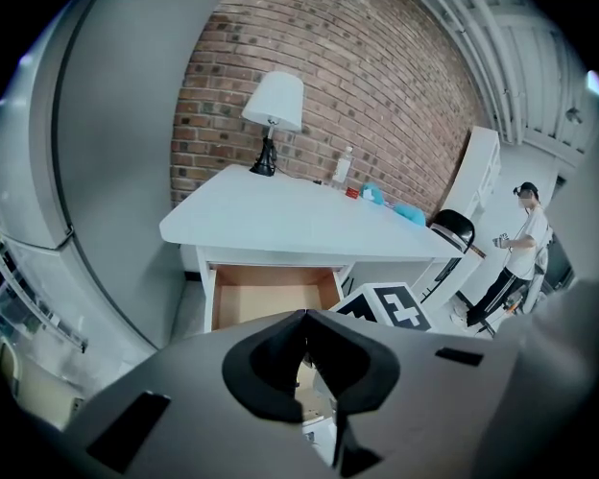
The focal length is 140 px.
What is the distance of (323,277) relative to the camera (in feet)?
1.28

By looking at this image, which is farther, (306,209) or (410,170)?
(410,170)

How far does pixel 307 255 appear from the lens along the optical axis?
0.905 ft

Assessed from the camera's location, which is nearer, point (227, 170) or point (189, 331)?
point (227, 170)

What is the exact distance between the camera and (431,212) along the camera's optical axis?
1189 mm

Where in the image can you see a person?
[521,248]

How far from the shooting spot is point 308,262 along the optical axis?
29.3 centimetres

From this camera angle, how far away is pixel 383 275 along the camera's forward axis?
752 millimetres

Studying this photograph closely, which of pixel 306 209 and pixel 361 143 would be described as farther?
pixel 361 143

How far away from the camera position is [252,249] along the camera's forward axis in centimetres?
16.4

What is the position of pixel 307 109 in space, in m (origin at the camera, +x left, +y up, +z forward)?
(-0.033, 0.589, 0.533)

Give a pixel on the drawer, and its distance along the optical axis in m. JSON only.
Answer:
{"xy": [274, 295], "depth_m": 0.376}

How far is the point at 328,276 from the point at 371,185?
28.08 inches

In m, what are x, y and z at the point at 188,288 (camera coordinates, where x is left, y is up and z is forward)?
(0.698, -0.307, 0.771)

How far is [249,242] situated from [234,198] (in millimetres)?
139

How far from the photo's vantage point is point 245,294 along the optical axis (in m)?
0.35

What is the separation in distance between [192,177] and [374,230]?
77.6 centimetres

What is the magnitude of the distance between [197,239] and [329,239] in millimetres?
177

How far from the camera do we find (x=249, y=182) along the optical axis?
37.6cm
